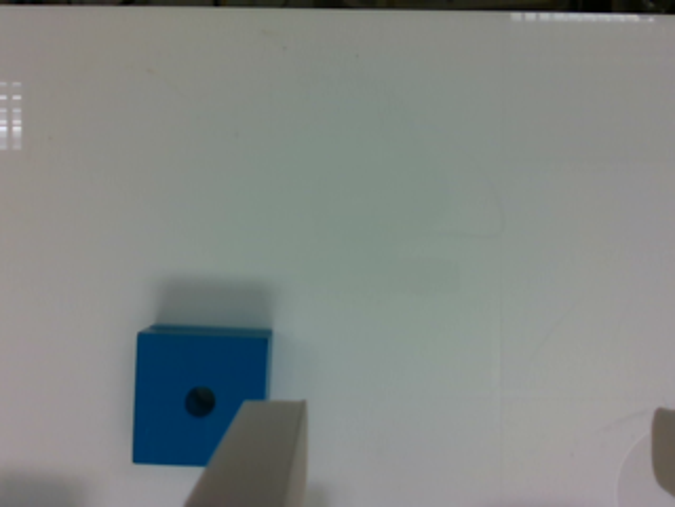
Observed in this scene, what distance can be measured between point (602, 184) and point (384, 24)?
153 millimetres

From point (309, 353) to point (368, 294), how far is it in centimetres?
4.8

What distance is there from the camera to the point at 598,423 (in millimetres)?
373

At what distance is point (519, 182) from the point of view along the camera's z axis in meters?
0.370

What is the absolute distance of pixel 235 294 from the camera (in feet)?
1.221

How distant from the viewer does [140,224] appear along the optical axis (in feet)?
1.217

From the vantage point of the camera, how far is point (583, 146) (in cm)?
36.9

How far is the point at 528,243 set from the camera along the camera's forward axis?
37.1cm

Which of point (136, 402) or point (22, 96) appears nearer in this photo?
point (136, 402)

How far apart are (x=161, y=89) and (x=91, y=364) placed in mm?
162

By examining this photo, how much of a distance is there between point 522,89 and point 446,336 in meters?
0.147

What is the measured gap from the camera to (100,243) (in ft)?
1.218

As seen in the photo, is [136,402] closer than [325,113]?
Yes

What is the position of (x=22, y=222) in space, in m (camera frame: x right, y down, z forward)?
(-0.180, -0.017, 0.371)

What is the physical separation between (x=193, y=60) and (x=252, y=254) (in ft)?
0.377

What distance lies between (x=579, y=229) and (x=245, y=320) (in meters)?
0.197

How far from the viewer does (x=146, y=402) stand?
346 millimetres

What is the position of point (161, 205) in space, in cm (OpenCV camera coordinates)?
(-10.2, -2.6, 37.1)

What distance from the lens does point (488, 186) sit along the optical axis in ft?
1.213

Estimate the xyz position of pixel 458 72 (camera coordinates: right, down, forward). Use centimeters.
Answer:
(6.8, -10.1, 36.8)
